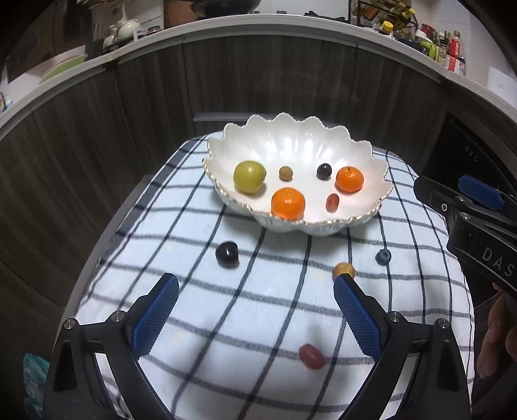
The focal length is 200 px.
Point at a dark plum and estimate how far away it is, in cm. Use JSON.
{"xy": [226, 254], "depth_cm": 21.7}
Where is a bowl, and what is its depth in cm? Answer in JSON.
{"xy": [290, 142], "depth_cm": 37.1}
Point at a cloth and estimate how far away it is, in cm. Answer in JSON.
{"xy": [200, 323], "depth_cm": 18.1}
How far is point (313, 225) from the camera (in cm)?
19.0
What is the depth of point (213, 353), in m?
0.160
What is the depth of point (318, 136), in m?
0.358
